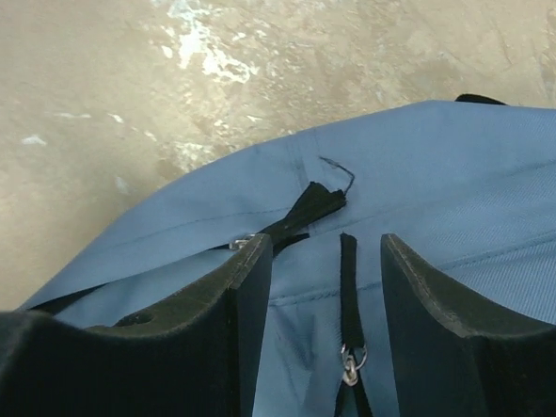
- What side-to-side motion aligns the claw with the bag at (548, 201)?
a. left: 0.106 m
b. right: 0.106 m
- b.
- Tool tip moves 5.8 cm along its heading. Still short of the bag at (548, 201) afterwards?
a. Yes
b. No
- b.
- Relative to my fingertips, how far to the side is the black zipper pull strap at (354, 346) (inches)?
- right: 0.4 in
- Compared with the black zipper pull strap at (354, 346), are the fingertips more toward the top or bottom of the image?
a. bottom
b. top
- b.
